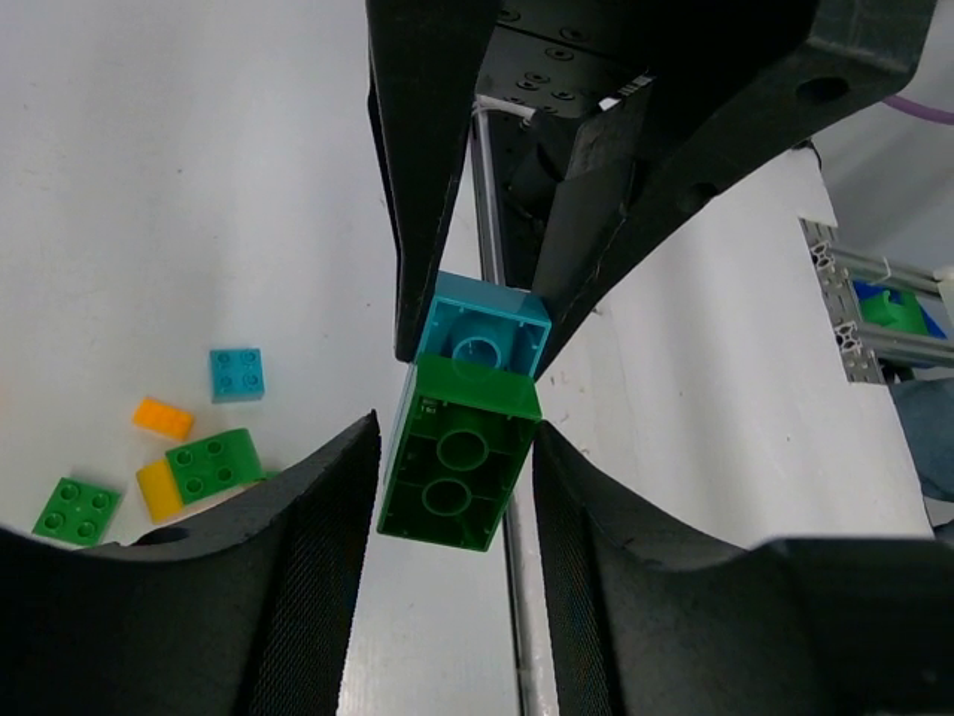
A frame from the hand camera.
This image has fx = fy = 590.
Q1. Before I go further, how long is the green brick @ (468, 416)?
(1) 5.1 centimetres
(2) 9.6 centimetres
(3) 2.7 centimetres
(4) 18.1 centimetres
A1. 1

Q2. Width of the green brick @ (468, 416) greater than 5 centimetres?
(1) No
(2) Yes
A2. 1

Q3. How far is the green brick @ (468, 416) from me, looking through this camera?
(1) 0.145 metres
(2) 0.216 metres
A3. 1

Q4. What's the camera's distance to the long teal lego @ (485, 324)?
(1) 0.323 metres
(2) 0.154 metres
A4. 2

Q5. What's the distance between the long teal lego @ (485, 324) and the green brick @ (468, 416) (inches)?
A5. 1.0 inches

